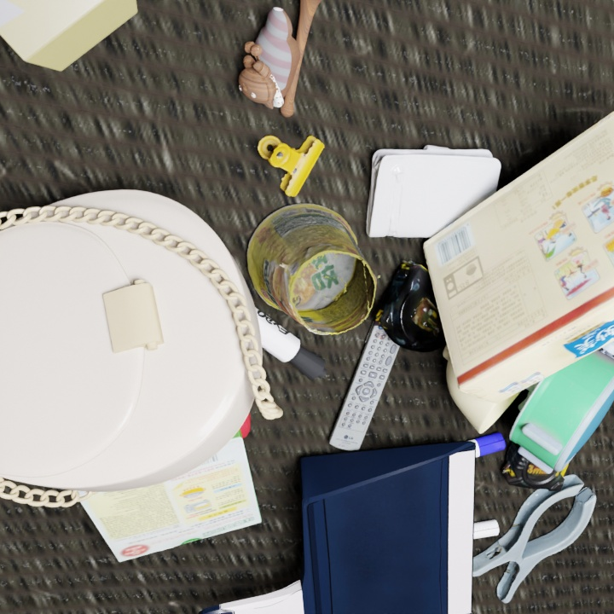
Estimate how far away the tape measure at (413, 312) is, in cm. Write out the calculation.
Opposite edges: (409, 261), (409, 350)
Real span ≈ 8.1 cm
Apparent span = 350 - 261 = 89 px
Focal length ≈ 780 px
Distance = focal length · real span / apparent span = 780 · 8.1 / 89 = 71.0 cm
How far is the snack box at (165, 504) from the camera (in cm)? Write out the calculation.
Opposite edges: (97, 529), (252, 477)
Real span ≈ 13.9 cm
Apparent span = √((252 - 97)² + (529 - 477)²) = 163 px
Distance = focal length · real span / apparent span = 780 · 13.9 / 163 = 66.5 cm
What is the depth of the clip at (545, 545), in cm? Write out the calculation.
Opposite edges: (576, 475), (475, 576)
Real span ≈ 16.0 cm
Apparent span = √((576 - 475)² + (576 - 475)²) = 143 px
Distance = focal length · real span / apparent span = 780 · 16.0 / 143 = 87.3 cm
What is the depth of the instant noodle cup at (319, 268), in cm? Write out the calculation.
Opposite edges: (314, 204), (314, 334)
Real span ≈ 10.6 cm
Apparent span = 334 - 204 = 130 px
Distance = focal length · real span / apparent span = 780 · 10.6 / 130 = 63.6 cm
